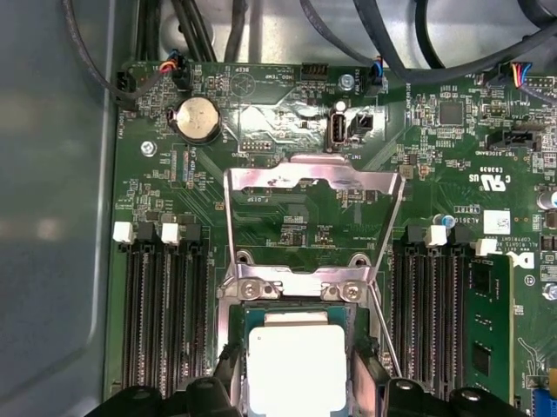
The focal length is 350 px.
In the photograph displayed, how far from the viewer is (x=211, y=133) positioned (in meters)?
0.16

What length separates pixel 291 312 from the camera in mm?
155

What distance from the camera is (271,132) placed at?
166 mm

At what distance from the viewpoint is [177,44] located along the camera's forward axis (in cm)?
18.4

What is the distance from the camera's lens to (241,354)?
0.14 m

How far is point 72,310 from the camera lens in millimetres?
138

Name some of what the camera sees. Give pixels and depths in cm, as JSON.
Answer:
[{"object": "cpu", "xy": [297, 366], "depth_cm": 14.6}, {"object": "green stick", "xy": [483, 330], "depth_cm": 14.4}]

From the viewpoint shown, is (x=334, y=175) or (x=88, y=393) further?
(x=88, y=393)

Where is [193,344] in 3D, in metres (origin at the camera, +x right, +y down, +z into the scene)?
(-0.039, 0.061, 0.159)

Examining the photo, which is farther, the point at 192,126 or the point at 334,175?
the point at 192,126

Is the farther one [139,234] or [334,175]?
[139,234]

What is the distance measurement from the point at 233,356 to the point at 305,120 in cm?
11.0

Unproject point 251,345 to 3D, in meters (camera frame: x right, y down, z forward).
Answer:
(-0.011, 0.058, 0.150)

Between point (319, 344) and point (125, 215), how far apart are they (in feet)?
0.35

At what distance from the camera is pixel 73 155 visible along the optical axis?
136 millimetres

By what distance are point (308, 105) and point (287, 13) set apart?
5.9 cm

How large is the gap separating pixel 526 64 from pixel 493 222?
0.07 meters

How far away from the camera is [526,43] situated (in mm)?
155
